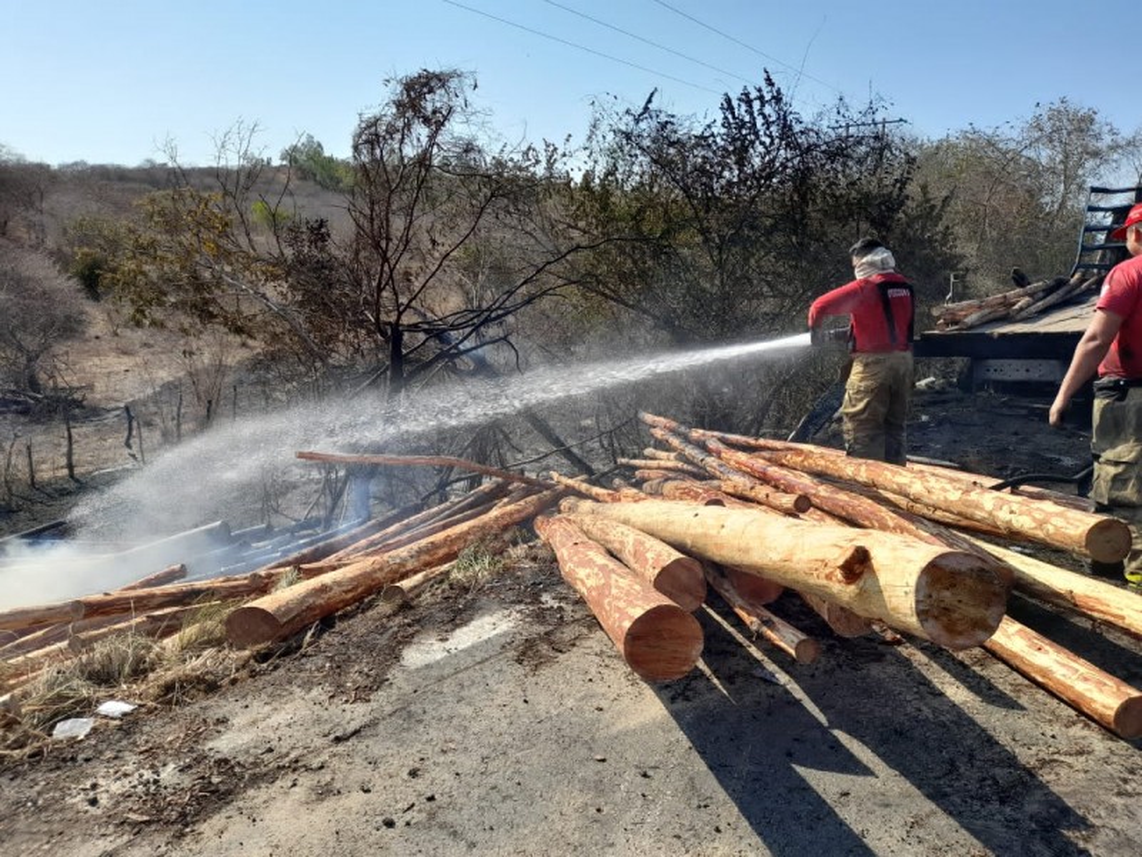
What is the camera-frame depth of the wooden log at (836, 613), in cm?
360.7
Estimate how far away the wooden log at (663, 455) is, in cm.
743.4
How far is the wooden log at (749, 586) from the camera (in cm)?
403.1
